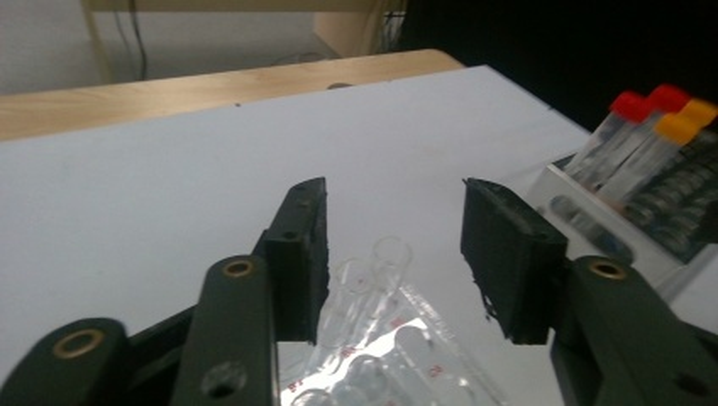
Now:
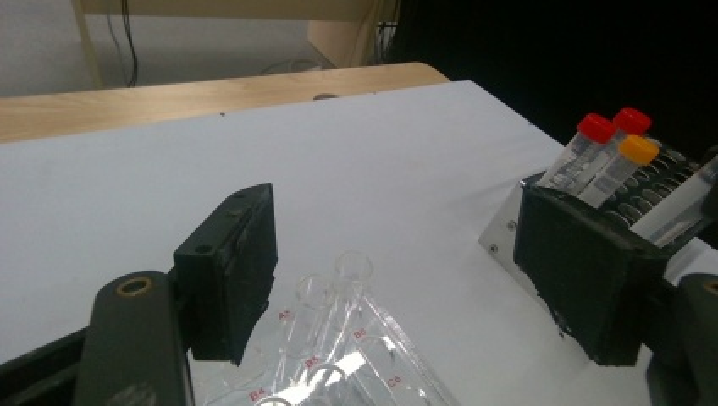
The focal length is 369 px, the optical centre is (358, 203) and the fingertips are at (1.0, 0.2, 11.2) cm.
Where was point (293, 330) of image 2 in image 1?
[331, 317]
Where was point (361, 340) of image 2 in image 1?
[397, 329]
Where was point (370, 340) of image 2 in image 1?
[406, 329]
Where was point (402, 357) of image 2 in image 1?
[441, 347]
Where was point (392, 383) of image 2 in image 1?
[433, 372]
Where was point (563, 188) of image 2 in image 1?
[591, 172]
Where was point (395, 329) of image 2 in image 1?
[432, 317]
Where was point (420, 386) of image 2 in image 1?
[462, 376]
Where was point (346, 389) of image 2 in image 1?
[381, 380]
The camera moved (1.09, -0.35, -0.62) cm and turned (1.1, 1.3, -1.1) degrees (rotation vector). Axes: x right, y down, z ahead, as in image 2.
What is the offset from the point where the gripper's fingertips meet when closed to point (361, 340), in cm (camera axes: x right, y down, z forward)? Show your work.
In image 1: (397, 329)
Lens distortion: small
Corrected for the turn = (397, 329) rotated by (-1.1, -1.3, 1.1) degrees = (386, 337)
Shift in x = 386 - 361 = 25 px
Pixels from centre = 386 - 358 = 28 px
Depth = (focal length * move right - pixels from centre * move ahead) / shift = (369 * 1.09 - 28 * (-0.62)) / 25 = (402.21 - (-17.36)) / 25 = 419.57 / 25 = 16.8 cm
Right of the camera = (x - centre x) * depth / focal length = (361 - 358) * 16.8 / 369 = 0.1 cm
Down from the camera = (y - centre y) * depth / focal length = (340 - 203) * 16.8 / 369 = 6.2 cm
From the fingertips = (right, down, depth) - fingertips = (0.1, 6.2, 16.8) - (1.0, 0.2, 11.2) = (-0.9, 6.0, 5.6) cm
Between the fingers? no
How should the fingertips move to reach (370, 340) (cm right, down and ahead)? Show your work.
In image 1: (406, 329)
Lens distortion: small
Corrected for the turn = (406, 329) rotated by (-1.1, -1.3, 1.1) degrees = (395, 337)
Shift in x = 395 - 370 = 25 px
Pixels from centre = 395 - 358 = 37 px
Depth = (focal length * move right - pixels from centre * move ahead) / shift = (369 * 1.09 - 37 * (-0.62)) / 25 = (402.21 - (-22.94)) / 25 = 425.15 / 25 = 17.0 cm
Right of the camera = (x - centre x) * depth / focal length = (370 - 358) * 17.0 / 369 = 0.6 cm
Down from the camera = (y - centre y) * depth / focal length = (340 - 203) * 17.0 / 369 = 6.3 cm
From the fingertips = (right, down, depth) - fingertips = (0.6, 6.3, 17.0) - (1.0, 0.2, 11.2) = (-0.4, 6.1, 5.8) cm
Between the fingers? no
